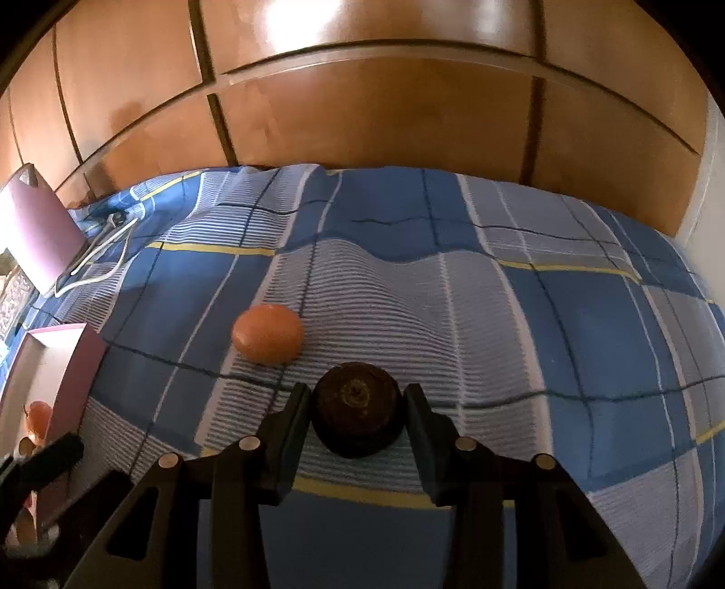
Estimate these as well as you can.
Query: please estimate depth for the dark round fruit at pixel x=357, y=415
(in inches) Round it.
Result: Roughly 4 in.
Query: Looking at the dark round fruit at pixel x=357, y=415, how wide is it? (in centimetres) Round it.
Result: Roughly 4 cm.
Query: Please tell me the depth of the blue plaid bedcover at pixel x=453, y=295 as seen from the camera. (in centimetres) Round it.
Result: Roughly 16 cm.
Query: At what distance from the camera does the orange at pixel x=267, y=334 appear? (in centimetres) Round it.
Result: Roughly 13 cm.
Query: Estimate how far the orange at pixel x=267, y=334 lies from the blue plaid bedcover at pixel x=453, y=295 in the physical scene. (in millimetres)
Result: Roughly 109 mm.
